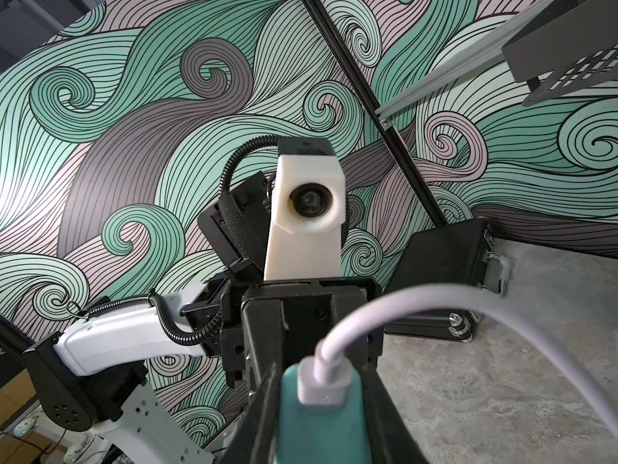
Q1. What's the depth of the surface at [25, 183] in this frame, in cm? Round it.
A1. 60

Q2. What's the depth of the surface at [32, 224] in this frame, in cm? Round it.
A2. 62

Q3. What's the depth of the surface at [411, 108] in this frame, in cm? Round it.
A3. 63

